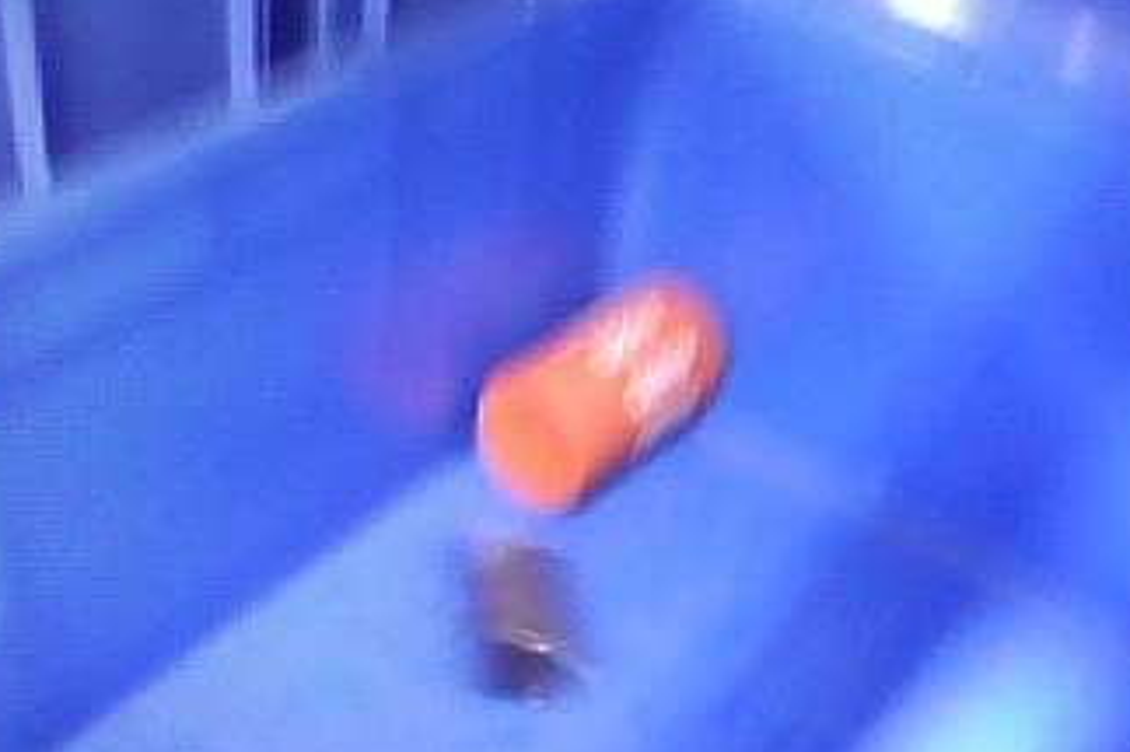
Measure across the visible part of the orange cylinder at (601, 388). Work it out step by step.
Actual span ≈ 4.9 cm
Endpoints: (559, 330), (646, 448)
Span in pixels = √((646 − 559)² + (448 − 330)²) = 147 px
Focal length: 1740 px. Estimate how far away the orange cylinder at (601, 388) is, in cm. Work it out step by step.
Distance = focal length × actual span ÷ span in pixels = 1740 × 4.9 ÷ 147 = 58.0 cm
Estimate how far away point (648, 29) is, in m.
0.559
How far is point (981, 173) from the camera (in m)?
0.515
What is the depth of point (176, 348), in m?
0.431
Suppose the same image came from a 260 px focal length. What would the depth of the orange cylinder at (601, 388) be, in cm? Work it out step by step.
Distance = focal length × actual span ÷ span in pixels = 260 × 4.9 ÷ 147 = 8.7 cm
